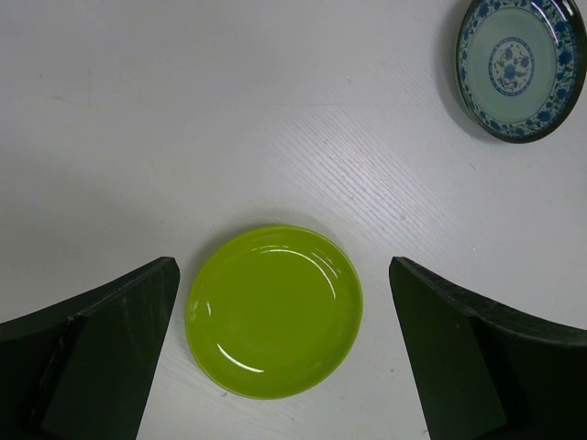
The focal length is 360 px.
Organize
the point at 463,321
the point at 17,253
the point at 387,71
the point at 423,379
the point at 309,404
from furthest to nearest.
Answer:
1. the point at 309,404
2. the point at 387,71
3. the point at 17,253
4. the point at 423,379
5. the point at 463,321

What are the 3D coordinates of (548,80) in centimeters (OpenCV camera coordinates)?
(25.0, -14.3, 35.1)

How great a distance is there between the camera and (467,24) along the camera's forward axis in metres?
0.311

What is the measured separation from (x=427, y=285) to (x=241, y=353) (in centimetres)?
23.2

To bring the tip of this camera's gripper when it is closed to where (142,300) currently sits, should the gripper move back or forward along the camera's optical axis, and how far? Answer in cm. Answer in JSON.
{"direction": "back", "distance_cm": 3.3}

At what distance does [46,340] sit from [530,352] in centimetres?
9.3

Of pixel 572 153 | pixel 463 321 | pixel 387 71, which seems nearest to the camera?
pixel 463 321

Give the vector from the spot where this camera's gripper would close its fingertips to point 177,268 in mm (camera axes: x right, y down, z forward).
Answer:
(-45, 2, 4)

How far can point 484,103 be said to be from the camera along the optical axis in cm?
33.6

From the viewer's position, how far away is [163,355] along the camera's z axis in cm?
29.3

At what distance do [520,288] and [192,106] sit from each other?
1.227 feet

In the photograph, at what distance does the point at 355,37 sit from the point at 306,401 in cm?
32.6

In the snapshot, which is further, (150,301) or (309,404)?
(309,404)

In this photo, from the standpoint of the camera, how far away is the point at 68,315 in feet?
0.278

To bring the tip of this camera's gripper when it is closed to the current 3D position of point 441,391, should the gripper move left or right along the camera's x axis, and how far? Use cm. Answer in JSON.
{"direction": "right", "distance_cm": 4.7}

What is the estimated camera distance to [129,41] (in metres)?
0.256

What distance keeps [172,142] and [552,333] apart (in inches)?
10.36

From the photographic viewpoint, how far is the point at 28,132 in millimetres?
247

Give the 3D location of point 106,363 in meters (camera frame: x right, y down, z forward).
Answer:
(-0.051, 0.037, 0.095)

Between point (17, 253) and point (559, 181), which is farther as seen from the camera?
point (559, 181)

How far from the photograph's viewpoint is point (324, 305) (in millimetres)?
319

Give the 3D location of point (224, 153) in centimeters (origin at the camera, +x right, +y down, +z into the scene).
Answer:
(-5.7, -5.7, 28.4)

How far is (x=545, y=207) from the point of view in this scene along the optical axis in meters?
0.377

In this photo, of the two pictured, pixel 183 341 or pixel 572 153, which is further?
pixel 572 153

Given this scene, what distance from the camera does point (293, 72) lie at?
0.950 ft

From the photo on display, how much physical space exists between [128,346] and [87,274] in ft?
0.639

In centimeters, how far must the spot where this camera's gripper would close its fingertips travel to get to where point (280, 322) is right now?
17.6
